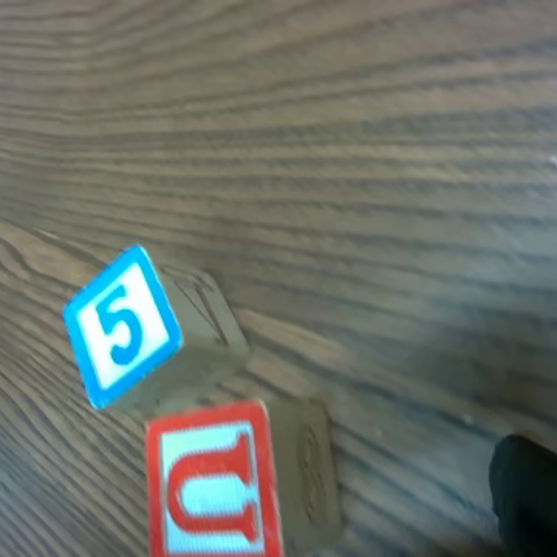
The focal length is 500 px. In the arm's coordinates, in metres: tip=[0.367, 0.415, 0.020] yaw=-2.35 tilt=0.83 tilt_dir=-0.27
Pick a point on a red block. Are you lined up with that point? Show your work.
Red block: at (245, 519)
Spot straight below the gripper: (253, 459)
Gap right in the picture ≈ -0.001 m
Gap up in the picture ≈ -0.010 m
Picture right, in the arm's axes = (cos(yaw), sin(yaw)) = (cos(-2.35), sin(-2.35)) = (-0.703, -0.711)
Picture up, in the arm's axes = (-sin(yaw), cos(yaw)) = (0.711, -0.703)
Move = gap right · picture right + gap up · picture up = -0.001 · (-0.703, -0.711) + (-0.010) · (0.711, -0.703) = (-0.006, 0.008) m
Target = tip + move = (0.367, 0.415) + (-0.006, 0.008) = (0.361, 0.423) m
Length of the move = √((-0.006)² + 0.008²) = 0.010 m
Lined up (within 0.02 m)? 0.010 < 0.02, so yes
